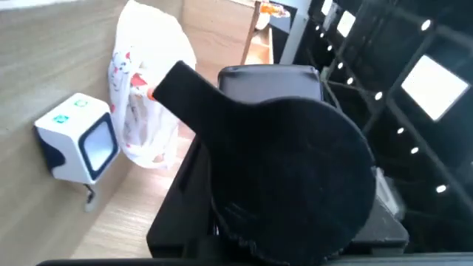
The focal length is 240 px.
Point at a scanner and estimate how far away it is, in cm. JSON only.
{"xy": [77, 144], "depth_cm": 33.9}
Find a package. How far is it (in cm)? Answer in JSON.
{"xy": [148, 63], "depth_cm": 52.7}
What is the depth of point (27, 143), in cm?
32.6
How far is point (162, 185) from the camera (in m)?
0.72
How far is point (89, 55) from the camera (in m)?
0.41
